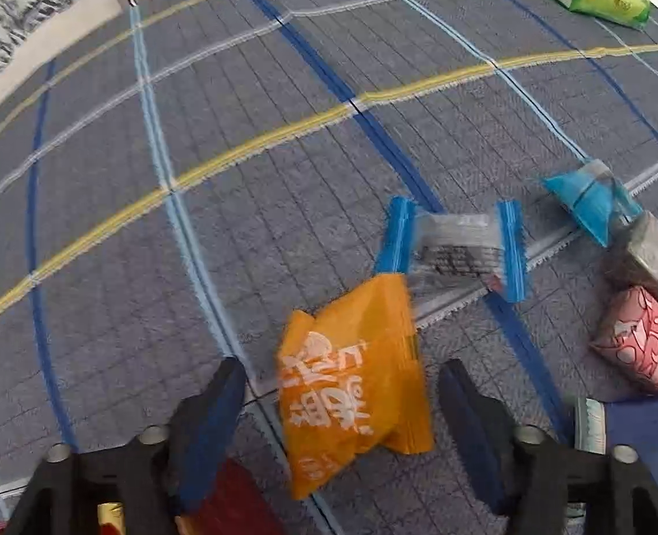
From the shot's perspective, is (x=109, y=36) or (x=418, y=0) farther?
(x=109, y=36)

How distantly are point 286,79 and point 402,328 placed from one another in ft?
0.507

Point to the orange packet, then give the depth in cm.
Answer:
(352, 389), 9.8 cm

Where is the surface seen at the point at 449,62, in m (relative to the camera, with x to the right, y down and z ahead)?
(0.074, -0.128, 0.185)

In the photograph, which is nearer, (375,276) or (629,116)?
(375,276)

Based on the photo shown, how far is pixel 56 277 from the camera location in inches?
6.13

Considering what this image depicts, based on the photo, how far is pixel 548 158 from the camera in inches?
6.23

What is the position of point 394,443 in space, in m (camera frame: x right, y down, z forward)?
(0.023, 0.063, 0.115)

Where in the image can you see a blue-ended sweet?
(453, 250)

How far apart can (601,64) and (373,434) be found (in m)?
0.313

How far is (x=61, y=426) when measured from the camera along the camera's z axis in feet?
0.422

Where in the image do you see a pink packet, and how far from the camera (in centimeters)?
(641, 339), 10.1 centimeters

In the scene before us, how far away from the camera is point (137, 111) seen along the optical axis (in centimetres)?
19.1

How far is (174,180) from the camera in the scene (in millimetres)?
168

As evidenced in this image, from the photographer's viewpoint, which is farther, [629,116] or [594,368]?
[629,116]

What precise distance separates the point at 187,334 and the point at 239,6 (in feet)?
0.840

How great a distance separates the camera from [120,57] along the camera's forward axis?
22.0cm

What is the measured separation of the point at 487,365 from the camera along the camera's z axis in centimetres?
12.8

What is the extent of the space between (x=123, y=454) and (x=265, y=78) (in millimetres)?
199

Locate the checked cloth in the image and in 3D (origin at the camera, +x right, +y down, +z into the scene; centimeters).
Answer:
(243, 239), at (-3.8, -1.2, 15.3)

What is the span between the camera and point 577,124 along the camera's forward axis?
0.546 feet
